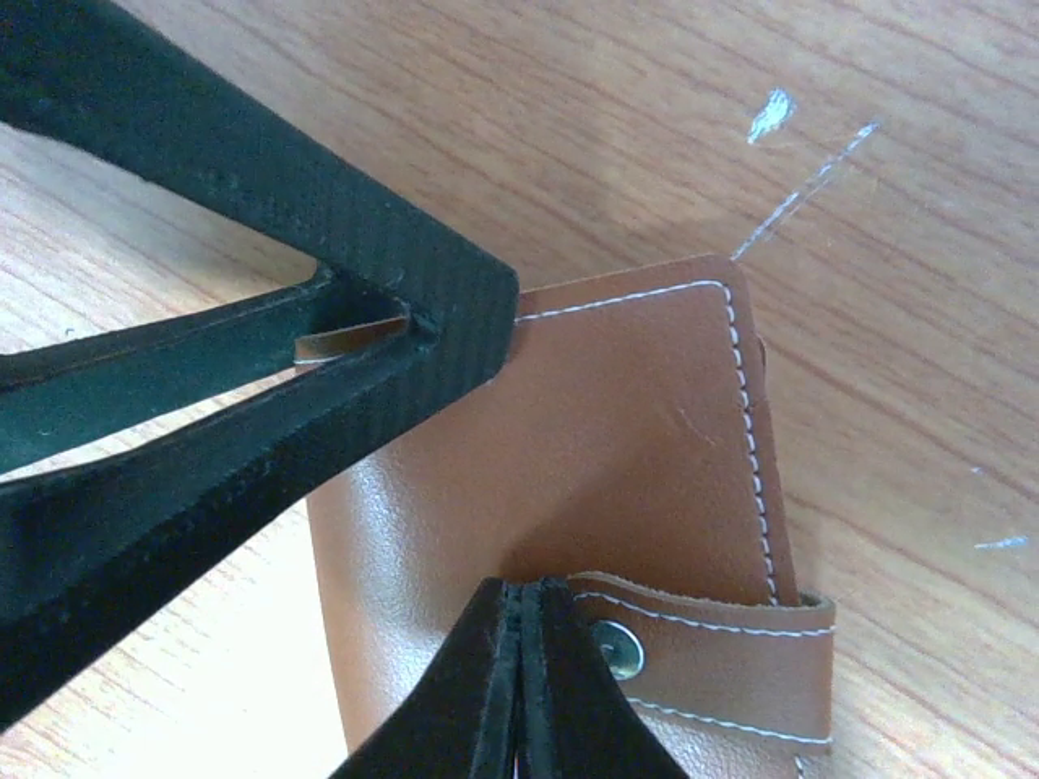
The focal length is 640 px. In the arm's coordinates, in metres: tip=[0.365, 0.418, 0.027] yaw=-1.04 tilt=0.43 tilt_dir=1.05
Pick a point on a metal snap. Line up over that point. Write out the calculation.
Metal snap: pixel (619, 645)
Where the gripper would land: (549, 562)
Offset right in the picture ≈ 0.014 m
Offset up in the picture ≈ -0.004 m
Picture right, in the arm's axes = (cos(yaw), sin(yaw)) = (cos(-1.04), sin(-1.04)) = (0.506, -0.862)
Picture up, in the arm's axes = (-sin(yaw), cos(yaw)) = (0.862, 0.506)
Move = offset right · picture right + offset up · picture up = 0.014 · (0.506, -0.862) + (-0.004) · (0.862, 0.506) = (0.004, -0.014) m
New position = tip + move = (0.365, 0.418) + (0.004, -0.014) = (0.369, 0.404) m
Length of the move = √(0.004² + (-0.014)²) = 0.015 m
Lined up already (within 0.02 m)? 0.015 < 0.02, so yes
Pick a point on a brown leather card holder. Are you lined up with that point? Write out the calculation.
Brown leather card holder: pixel (611, 466)
Where the gripper would land: (549, 562)
Offset right in the picture ≈ 0.013 m
Offset up in the picture ≈ 0.022 m
Picture right, in the arm's axes = (cos(yaw), sin(yaw)) = (cos(-1.04), sin(-1.04)) = (0.506, -0.862)
Picture up, in the arm's axes = (-sin(yaw), cos(yaw)) = (0.862, 0.506)
Move = offset right · picture right + offset up · picture up = 0.013 · (0.506, -0.862) + 0.022 · (0.862, 0.506) = (0.026, 0.000) m
New position = tip + move = (0.365, 0.418) + (0.026, 0.000) = (0.391, 0.418) m
Length of the move = √(0.026² + 0.000²) = 0.026 m
Lined up (within 0.02 m)? 0.026 ≥ 0.02, so no
